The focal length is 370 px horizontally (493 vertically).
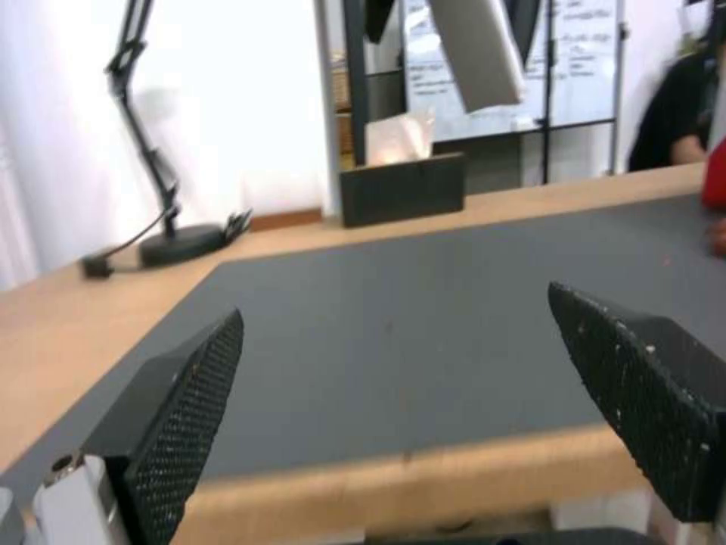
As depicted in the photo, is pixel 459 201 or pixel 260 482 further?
pixel 459 201

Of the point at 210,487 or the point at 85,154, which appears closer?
the point at 210,487

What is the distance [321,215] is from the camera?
798mm

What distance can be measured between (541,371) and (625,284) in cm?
16.8

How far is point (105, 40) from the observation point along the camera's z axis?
2.353 feet

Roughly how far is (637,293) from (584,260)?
0.080 m

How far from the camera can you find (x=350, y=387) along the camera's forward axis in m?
0.243

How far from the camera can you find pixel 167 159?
0.786 metres

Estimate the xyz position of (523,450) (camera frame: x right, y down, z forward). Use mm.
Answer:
(83, 69, 193)

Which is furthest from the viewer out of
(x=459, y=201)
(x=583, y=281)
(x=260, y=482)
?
(x=459, y=201)

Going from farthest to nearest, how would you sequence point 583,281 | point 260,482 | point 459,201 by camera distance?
point 459,201 → point 583,281 → point 260,482

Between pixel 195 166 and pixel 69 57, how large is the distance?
269 mm

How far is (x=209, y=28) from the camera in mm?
730

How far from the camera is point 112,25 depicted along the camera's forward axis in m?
0.713

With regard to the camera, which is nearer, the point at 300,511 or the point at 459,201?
the point at 300,511

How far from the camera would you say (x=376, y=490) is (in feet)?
0.620

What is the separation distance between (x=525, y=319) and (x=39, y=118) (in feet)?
3.079

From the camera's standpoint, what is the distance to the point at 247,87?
0.764 m

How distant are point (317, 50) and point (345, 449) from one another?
0.701 metres

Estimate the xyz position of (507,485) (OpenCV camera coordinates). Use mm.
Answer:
(75, 83, 194)

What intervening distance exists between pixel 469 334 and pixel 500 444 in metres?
0.098

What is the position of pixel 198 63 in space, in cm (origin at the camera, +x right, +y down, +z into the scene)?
(-33.4, -31.8, 74.5)

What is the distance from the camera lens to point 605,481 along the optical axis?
0.196 meters
